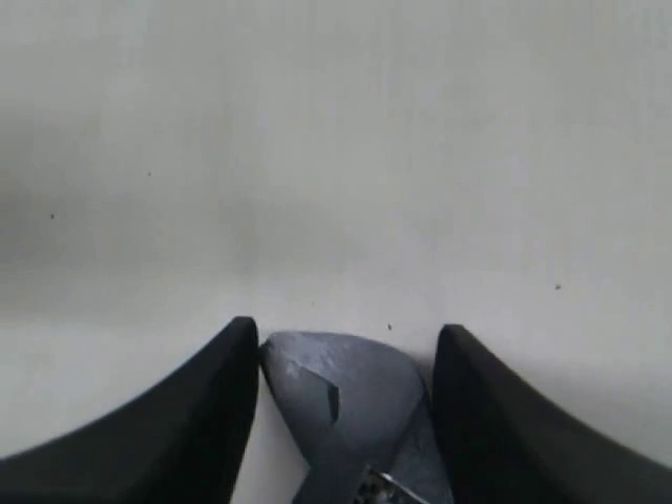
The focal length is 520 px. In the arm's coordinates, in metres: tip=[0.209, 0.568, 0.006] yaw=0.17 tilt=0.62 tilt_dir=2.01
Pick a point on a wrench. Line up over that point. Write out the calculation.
Wrench: pixel (347, 399)
Going straight down, the gripper lands at: (342, 374)
Offset right in the picture ≈ 0.003 m
Offset up in the picture ≈ -0.005 m
Picture right, in the arm's axes = (cos(yaw), sin(yaw)) = (cos(0.17), sin(0.17)) = (0.986, 0.169)
Picture up, in the arm's axes = (-sin(yaw), cos(yaw)) = (-0.169, 0.986)
Move = offset right × picture right + offset up × picture up = 0.003 × (0.986, 0.169) + (-0.005) × (-0.169, 0.986) = (0.004, -0.004) m
New position = tip + move = (0.209, 0.568) + (0.004, -0.004) = (0.213, 0.564) m
Length of the move = √(0.004² + (-0.004)²) = 0.006 m
Lined up before the move (within 0.02 m)? 0.006 < 0.02, so yes
